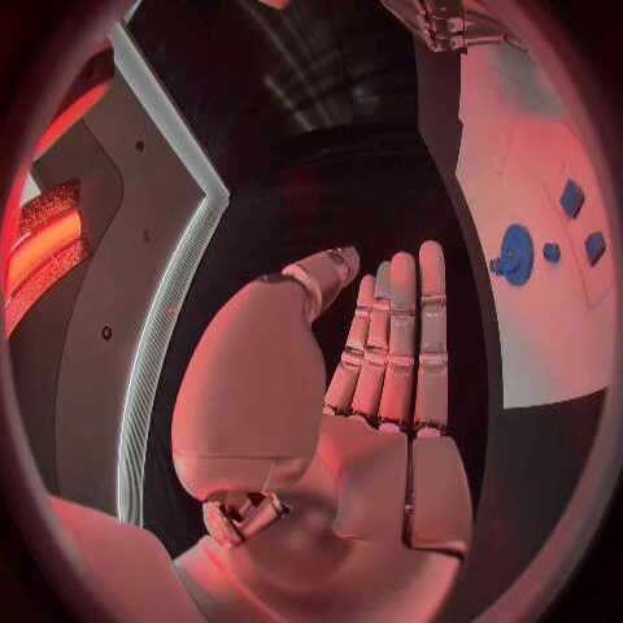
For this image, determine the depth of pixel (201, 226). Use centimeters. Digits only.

141.5

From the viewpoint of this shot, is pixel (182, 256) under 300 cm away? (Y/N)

Y

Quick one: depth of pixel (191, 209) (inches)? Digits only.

52.8

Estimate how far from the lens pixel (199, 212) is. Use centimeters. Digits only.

139.4

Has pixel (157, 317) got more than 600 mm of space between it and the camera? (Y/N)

Y

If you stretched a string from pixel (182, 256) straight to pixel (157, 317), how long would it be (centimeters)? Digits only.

48.7

